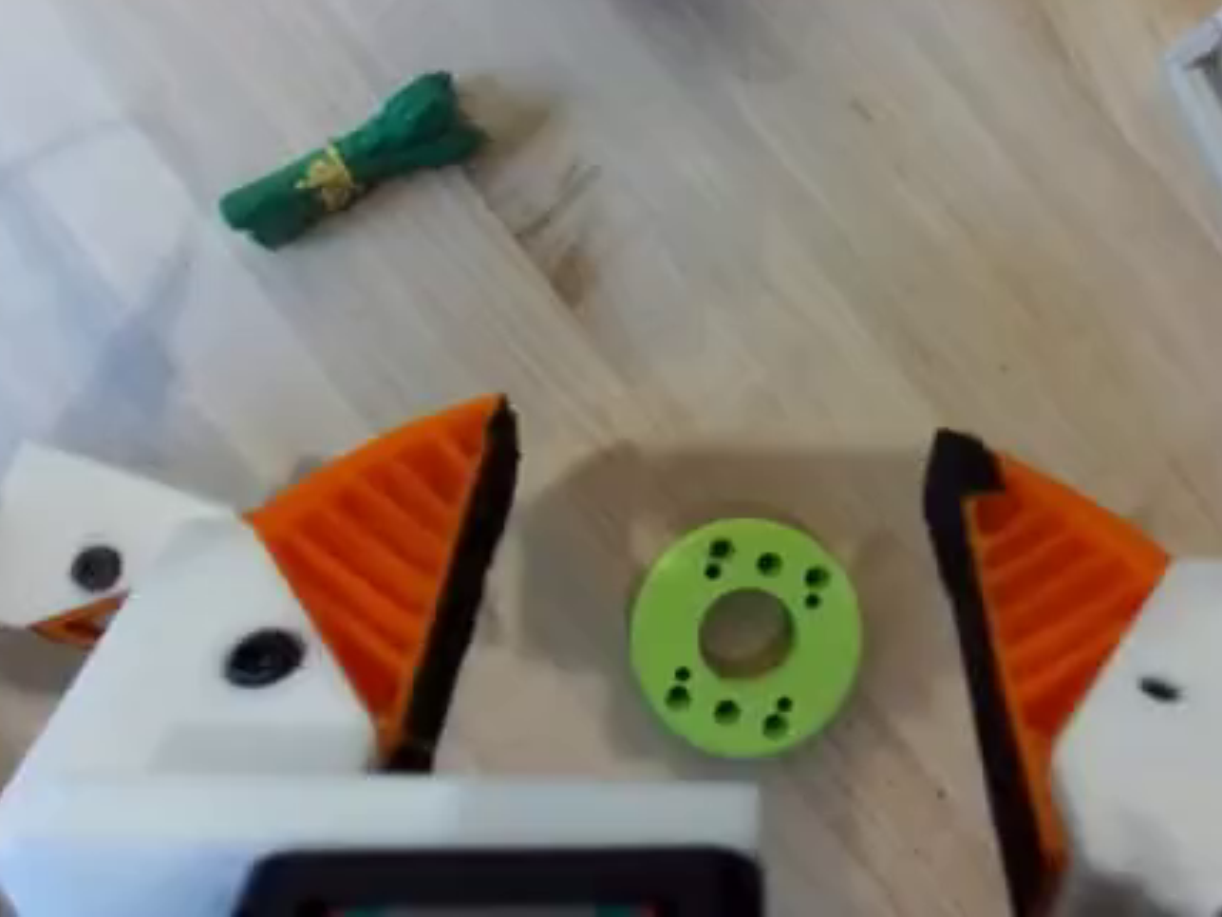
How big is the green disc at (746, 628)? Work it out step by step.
Real span ≈ 8.8 cm
Edge pixels: (746, 519), (746, 756)
Span in the image = 756 - 519 = 237 px
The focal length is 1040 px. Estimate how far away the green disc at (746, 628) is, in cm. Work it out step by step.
Depth = focal length · real span / span in the image = 1040 · 8.8 / 237 = 38.6 cm
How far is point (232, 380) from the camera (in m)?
0.412
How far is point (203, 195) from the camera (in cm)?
41.7
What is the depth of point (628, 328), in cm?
42.1
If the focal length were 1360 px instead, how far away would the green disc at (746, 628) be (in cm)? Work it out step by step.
Depth = focal length · real span / span in the image = 1360 · 8.8 / 237 = 50.5 cm
